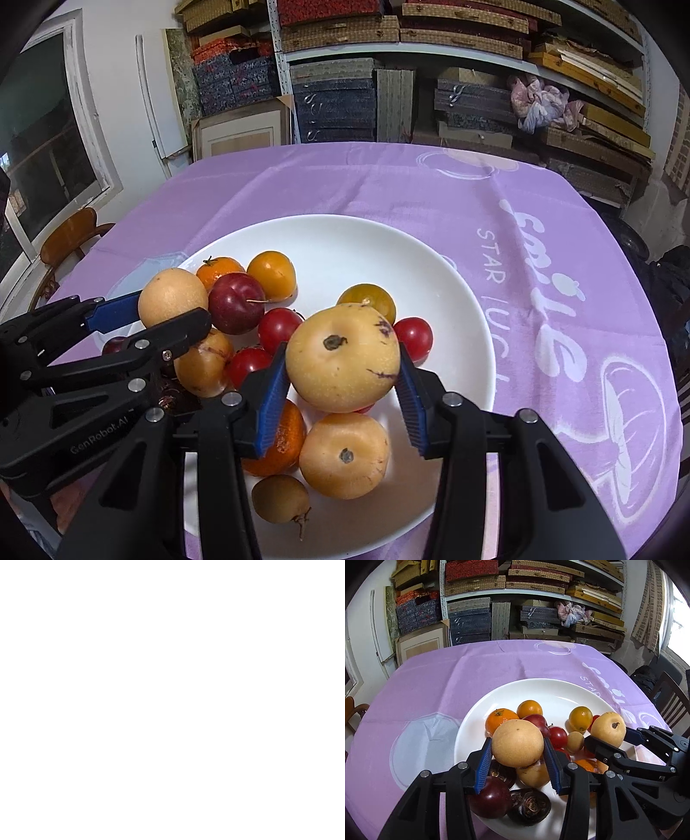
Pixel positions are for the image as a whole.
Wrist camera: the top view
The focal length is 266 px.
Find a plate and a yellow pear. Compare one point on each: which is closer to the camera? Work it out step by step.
Plate: pixel (453, 275), depth ~ 17.0 cm
Yellow pear: pixel (343, 358), depth ~ 9.0 cm
Depths: 9.0 < 17.0
Closer: yellow pear
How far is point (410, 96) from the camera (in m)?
0.928
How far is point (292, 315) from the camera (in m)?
0.162
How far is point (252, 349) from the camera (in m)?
0.145
